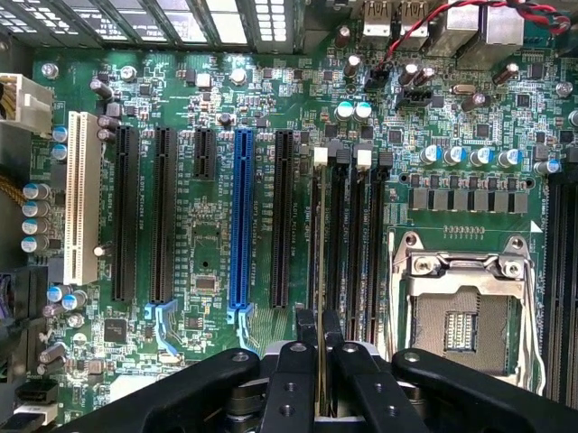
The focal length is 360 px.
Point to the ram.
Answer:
[321,244]

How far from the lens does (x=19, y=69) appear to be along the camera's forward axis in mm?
183

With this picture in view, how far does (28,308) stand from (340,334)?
0.506 feet

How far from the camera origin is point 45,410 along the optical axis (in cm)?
18.2

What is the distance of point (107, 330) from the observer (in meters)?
0.19

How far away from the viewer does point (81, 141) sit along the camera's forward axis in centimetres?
17.2

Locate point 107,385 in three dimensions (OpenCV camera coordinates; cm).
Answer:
(-9.7, 8.8, 18.8)

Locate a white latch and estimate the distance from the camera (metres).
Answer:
[319,155], 0.169 metres

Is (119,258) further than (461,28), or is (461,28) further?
(119,258)

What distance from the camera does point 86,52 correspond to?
18.6cm

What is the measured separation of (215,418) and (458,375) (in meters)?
0.07

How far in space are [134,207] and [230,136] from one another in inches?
2.45

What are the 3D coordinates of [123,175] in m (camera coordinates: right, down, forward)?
(-0.084, -0.023, 0.180)

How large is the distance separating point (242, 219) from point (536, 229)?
153 millimetres

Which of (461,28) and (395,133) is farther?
(395,133)

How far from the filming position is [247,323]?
18.3 centimetres

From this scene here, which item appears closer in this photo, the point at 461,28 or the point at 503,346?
the point at 461,28

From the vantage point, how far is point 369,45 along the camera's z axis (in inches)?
7.10

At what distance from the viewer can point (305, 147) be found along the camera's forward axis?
185 millimetres

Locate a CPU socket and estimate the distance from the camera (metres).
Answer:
[461, 311], 0.184 metres
